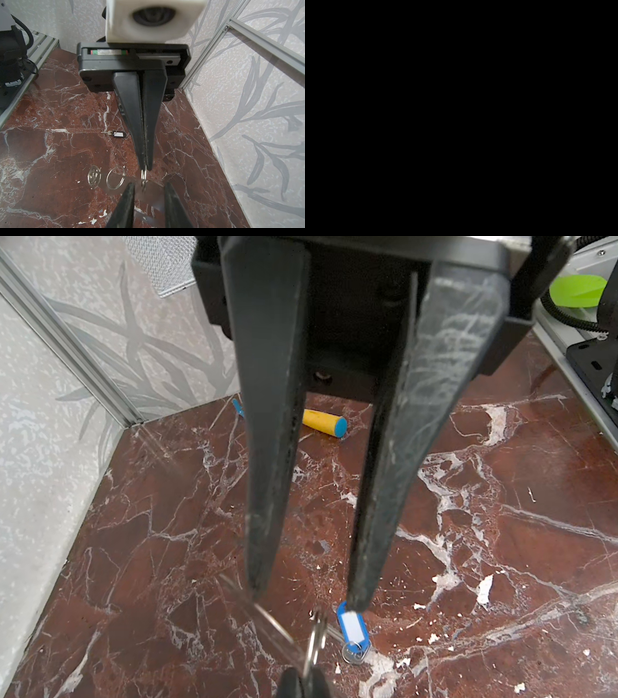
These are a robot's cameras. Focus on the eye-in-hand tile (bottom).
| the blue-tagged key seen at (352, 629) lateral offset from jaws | Right 0.047 m. |
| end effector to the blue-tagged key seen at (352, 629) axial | 0.187 m. |
